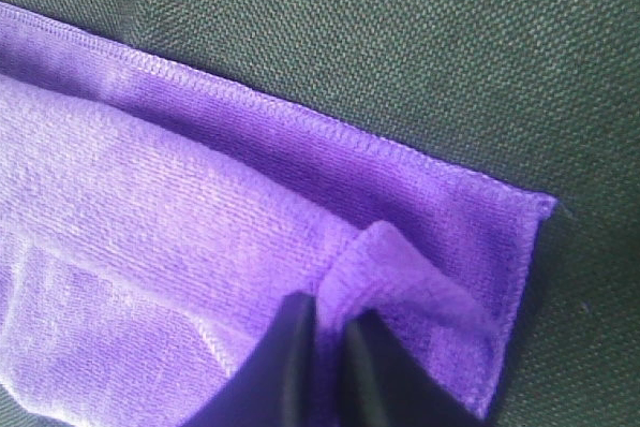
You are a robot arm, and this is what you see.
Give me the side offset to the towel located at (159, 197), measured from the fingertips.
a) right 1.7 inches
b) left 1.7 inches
b
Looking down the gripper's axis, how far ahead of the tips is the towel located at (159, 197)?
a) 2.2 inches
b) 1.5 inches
b
